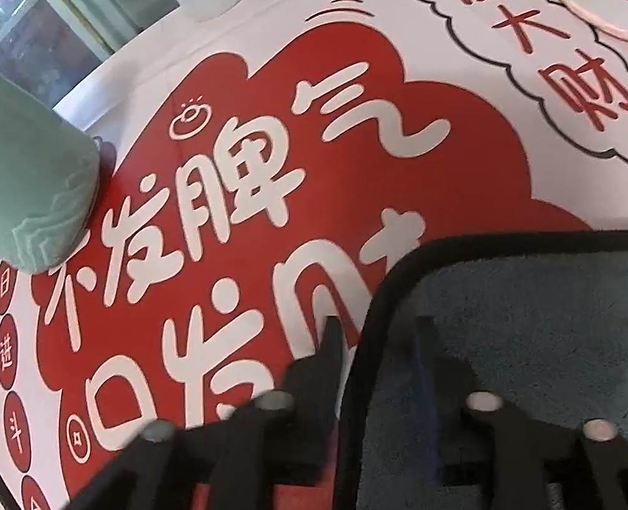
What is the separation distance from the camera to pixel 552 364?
0.110m

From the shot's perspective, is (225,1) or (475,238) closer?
(475,238)

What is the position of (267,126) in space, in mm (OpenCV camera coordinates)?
(-27, -70, 202)

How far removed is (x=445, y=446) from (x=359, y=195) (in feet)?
0.395

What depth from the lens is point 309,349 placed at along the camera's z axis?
15.2 centimetres

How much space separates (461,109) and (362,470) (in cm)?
16.2

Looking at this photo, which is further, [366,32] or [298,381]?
[366,32]

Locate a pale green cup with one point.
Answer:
(10, 171)

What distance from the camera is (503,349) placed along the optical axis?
0.382ft

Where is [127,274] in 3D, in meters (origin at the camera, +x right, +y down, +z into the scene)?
(-0.109, 0.012, 0.204)

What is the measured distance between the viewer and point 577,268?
0.114m

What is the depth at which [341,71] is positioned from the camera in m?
0.198

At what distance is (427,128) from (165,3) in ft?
1.211

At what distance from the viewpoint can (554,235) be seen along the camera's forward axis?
4.61 inches

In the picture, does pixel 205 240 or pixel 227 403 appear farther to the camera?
pixel 205 240

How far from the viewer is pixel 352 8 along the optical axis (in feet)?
0.717

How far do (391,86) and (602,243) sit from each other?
12.9 cm

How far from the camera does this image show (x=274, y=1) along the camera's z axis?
0.253m
